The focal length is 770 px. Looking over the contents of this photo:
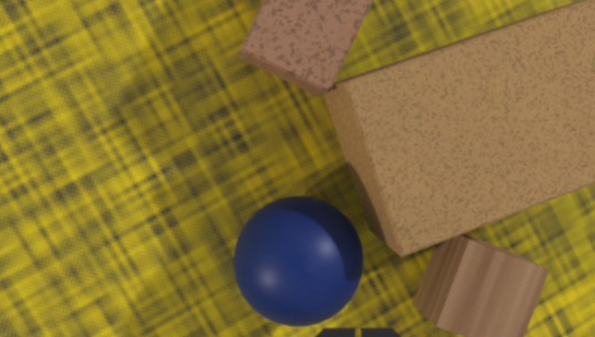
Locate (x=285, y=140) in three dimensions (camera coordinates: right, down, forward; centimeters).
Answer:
(-0.4, -0.9, 25.6)

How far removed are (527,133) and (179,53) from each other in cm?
11.2

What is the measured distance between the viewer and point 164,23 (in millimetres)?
249

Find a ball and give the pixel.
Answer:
(298, 261)

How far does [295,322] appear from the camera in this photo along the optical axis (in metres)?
0.23

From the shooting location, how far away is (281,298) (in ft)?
0.73

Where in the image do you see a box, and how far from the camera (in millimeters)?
(494, 123), 213 millimeters

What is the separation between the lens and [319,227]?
0.735 feet

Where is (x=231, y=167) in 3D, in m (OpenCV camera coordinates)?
(-0.021, 0.000, 0.255)

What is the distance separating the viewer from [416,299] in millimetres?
263

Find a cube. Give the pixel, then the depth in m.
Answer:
[480,291], 0.237 m

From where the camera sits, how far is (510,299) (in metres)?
0.24

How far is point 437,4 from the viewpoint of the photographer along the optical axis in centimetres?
25.7

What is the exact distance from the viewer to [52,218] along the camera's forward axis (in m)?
0.25

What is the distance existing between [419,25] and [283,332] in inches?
4.44

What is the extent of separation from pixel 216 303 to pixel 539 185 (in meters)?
0.11
